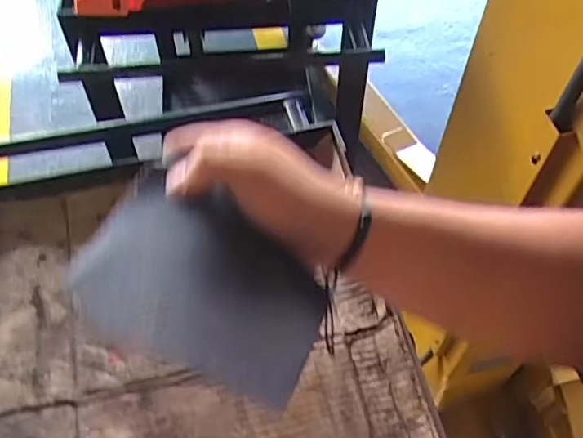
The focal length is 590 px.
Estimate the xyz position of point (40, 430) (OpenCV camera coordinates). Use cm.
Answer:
(-23.1, 19.4, 54.6)

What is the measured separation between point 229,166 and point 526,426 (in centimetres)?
116.4

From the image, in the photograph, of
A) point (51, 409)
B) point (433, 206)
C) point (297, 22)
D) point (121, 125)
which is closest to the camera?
point (433, 206)

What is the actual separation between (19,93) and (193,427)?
1.627 meters

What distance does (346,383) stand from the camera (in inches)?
22.39

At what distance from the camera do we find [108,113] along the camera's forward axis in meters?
1.015

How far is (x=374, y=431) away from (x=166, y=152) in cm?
33.2

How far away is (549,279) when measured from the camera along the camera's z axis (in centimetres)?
38.9

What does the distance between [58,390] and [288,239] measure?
337 millimetres

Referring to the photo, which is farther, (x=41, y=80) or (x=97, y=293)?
(x=41, y=80)

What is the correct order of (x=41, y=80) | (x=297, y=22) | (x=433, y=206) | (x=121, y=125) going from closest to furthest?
(x=433, y=206) → (x=121, y=125) → (x=297, y=22) → (x=41, y=80)

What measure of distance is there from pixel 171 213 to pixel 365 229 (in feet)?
0.382

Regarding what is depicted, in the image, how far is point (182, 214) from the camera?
0.338 m

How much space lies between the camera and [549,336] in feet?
1.313

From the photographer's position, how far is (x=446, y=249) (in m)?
0.384

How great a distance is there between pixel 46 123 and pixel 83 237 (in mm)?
1233

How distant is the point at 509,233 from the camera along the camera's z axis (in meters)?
0.393

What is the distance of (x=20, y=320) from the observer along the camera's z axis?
601mm

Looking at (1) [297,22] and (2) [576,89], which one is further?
(1) [297,22]

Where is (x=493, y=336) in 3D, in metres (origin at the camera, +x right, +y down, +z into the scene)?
(0.138, 0.080, 0.405)

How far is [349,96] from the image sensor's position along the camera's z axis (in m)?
1.235

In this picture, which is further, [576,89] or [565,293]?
[576,89]

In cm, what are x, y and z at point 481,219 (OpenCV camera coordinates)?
(12.6, 0.0, 39.4)
